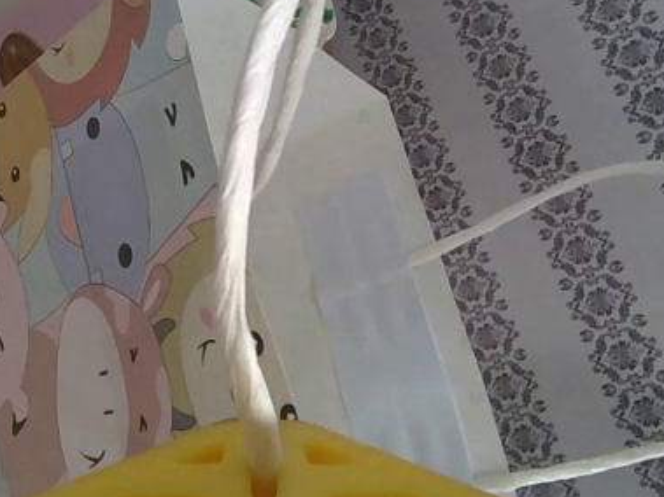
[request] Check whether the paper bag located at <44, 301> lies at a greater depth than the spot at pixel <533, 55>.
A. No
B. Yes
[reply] A. No
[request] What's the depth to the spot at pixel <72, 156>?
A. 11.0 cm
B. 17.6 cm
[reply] B. 17.6 cm
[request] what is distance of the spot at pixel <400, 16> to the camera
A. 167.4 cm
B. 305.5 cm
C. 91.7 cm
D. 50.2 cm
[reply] C. 91.7 cm
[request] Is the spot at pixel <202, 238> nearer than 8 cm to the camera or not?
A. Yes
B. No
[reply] B. No
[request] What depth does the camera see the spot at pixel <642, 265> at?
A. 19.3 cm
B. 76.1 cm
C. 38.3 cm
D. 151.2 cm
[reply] B. 76.1 cm
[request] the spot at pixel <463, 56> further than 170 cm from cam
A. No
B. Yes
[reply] A. No
